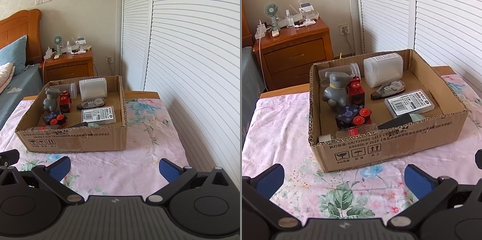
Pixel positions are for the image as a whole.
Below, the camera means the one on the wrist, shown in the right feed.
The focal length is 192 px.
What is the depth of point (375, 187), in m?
0.28
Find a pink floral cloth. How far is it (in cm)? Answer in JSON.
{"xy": [285, 117], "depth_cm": 41.4}
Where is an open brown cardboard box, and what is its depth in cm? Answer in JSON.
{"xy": [387, 146], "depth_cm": 27.6}
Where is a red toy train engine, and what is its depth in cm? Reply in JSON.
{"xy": [356, 91], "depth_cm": 35.9}
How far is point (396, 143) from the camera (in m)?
0.28
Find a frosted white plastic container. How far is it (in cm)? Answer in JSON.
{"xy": [382, 70], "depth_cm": 40.0}
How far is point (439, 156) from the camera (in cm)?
29.6
